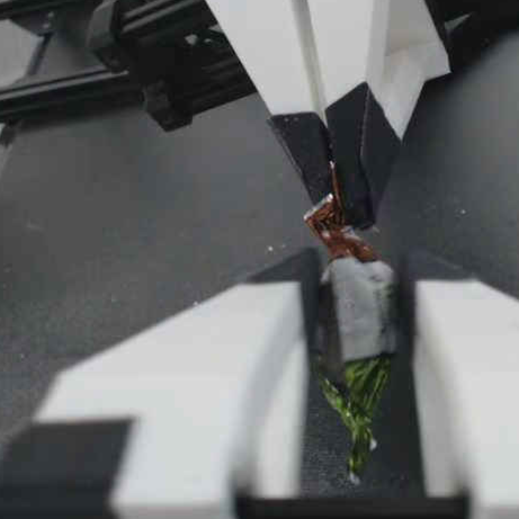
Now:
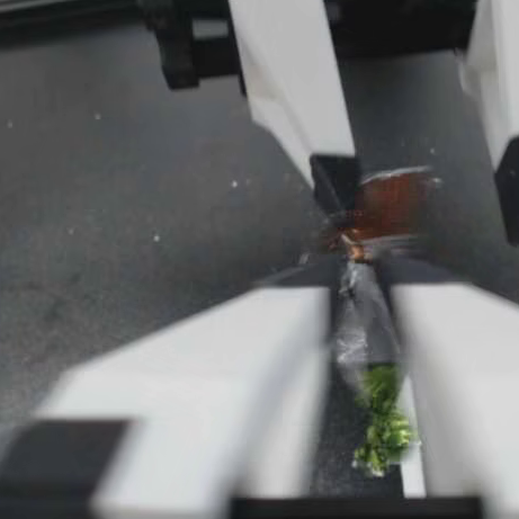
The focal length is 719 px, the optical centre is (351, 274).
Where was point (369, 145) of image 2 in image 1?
[400, 208]
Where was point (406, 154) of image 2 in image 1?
[437, 215]
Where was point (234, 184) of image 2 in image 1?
[270, 249]
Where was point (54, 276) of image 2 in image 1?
[97, 342]
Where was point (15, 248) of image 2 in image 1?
[59, 316]
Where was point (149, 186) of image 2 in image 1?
[187, 253]
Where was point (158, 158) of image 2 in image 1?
[195, 225]
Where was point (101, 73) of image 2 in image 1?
[140, 147]
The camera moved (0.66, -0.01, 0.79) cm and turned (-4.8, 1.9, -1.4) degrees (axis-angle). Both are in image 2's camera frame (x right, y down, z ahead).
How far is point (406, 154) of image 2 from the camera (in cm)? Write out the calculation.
Same point in image 1: (437, 215)
Lens distortion: small
With the camera's turn undone = (437, 215) rotated by (4.8, -1.9, 1.4) degrees = (416, 156)
Parallax in x = 416 - 406 = 10 px
Pixels from centre = 416 - 351 = 65 px
Depth = (focal length * move right - pixels from centre * move ahead) / parallax = (719 * 0.66 - 65 * 0.79) / 10 = (474.54 - 51.35) / 10 = 423.19 / 10 = 42.3 cm
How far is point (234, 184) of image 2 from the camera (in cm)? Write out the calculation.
Same point in image 1: (270, 249)
Lens distortion: small
With the camera's turn undone = (270, 249) rotated by (4.8, -1.9, 1.4) degrees = (247, 186)
Parallax in x = 247 - 234 = 13 px
Pixels from centre = 247 - 351 = -104 px
Depth = (focal length * move right - pixels from centre * move ahead) / parallax = (719 * 0.66 - (-104) * 0.79) / 13 = (474.54 - (-82.16)) / 13 = 556.7 / 13 = 42.8 cm
